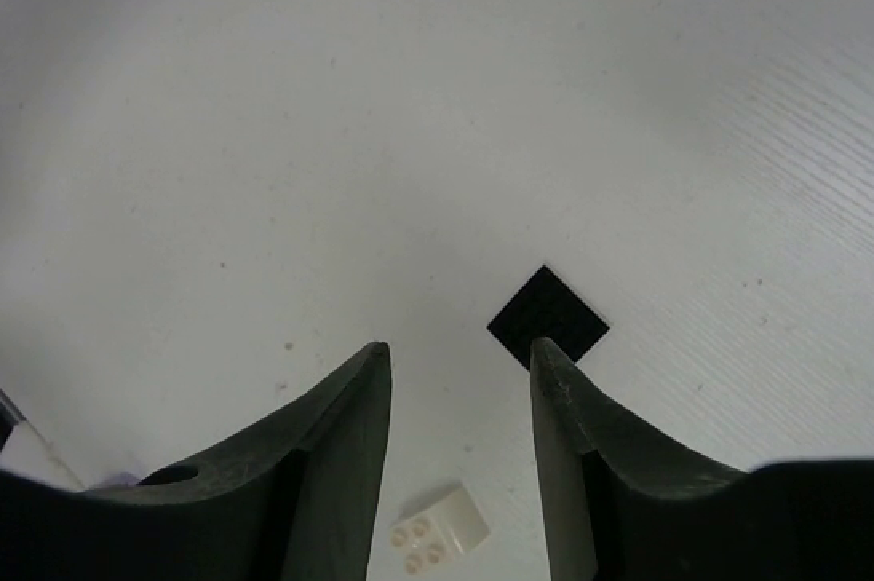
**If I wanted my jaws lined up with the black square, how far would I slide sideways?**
It comes to 39 mm right.

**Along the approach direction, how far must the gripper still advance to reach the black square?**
119 mm more.

